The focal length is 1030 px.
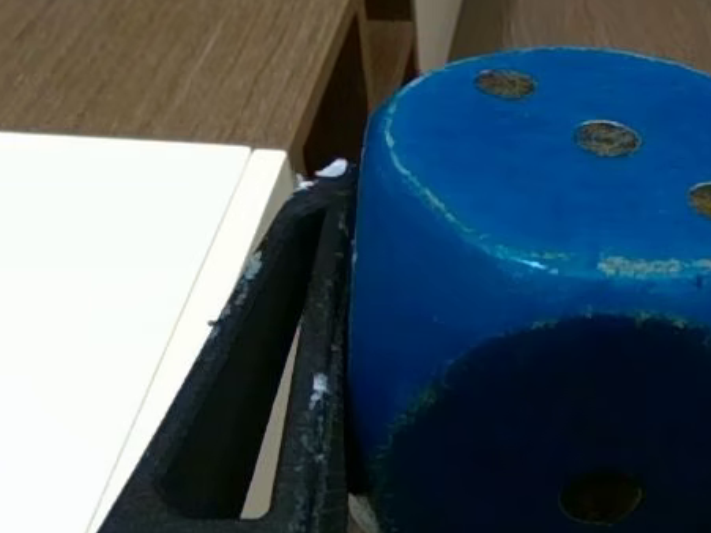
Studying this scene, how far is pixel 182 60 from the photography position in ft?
2.006

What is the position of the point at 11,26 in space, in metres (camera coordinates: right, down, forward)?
(-0.201, -0.142, 0.641)

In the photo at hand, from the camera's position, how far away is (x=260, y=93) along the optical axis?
23.05 inches

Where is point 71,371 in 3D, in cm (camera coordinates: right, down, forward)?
(-11.5, 4.2, 44.5)

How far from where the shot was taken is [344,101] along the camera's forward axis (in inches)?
28.62

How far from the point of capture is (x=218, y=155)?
53.8cm

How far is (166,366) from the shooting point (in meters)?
0.445

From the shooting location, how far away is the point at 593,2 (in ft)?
4.624

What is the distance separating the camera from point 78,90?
0.593m

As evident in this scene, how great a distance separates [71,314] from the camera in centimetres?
46.6

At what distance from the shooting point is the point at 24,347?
0.455m

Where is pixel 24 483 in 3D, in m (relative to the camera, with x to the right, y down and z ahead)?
(-0.123, 0.081, 0.412)
